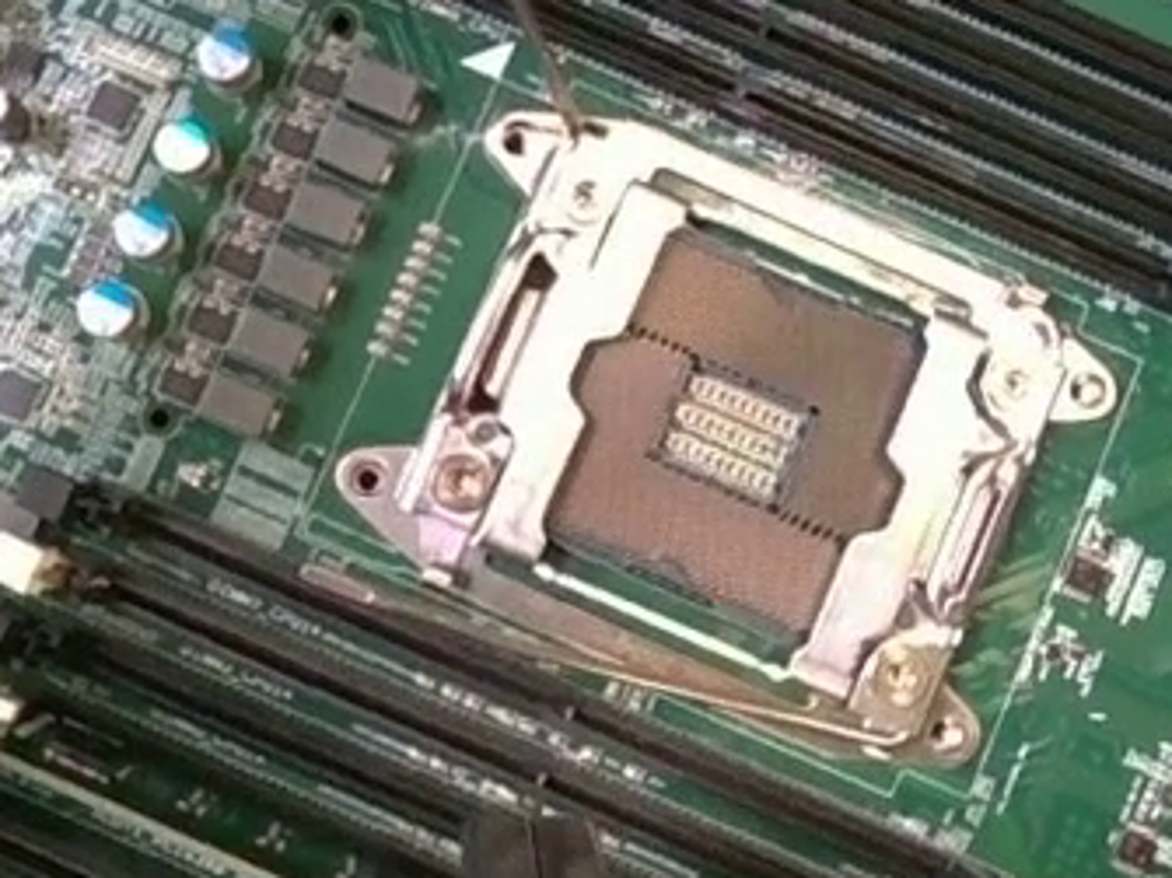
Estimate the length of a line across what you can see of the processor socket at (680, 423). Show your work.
Real size: about 8.3 cm
Edge pixels: (470, 339), (996, 550)
Apparent size = sqrt((996 - 470)^2 + (550 - 339)^2) = 567 px
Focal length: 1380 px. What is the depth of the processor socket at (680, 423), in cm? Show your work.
Distance = focal length * real size / apparent size = 1380 * 8.3 / 567 = 20.2 cm
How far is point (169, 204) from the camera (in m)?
0.21
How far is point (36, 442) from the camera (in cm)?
20.7
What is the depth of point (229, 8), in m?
0.21
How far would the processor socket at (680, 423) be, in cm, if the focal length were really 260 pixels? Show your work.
Distance = focal length * real size / apparent size = 260 * 8.3 / 567 = 3.8 cm
